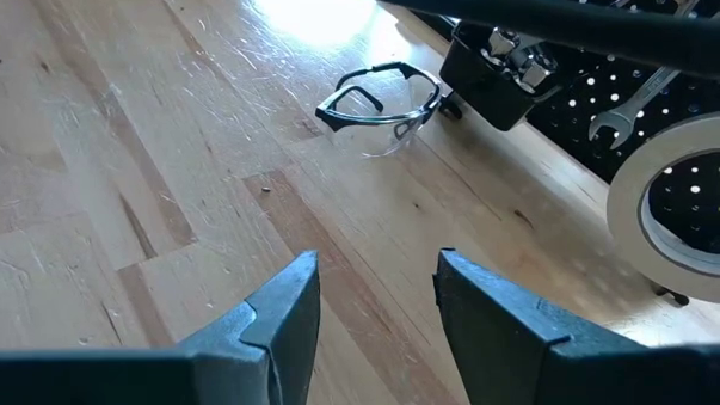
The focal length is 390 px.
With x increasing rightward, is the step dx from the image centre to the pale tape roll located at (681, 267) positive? Yes
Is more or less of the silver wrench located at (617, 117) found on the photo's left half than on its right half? Less
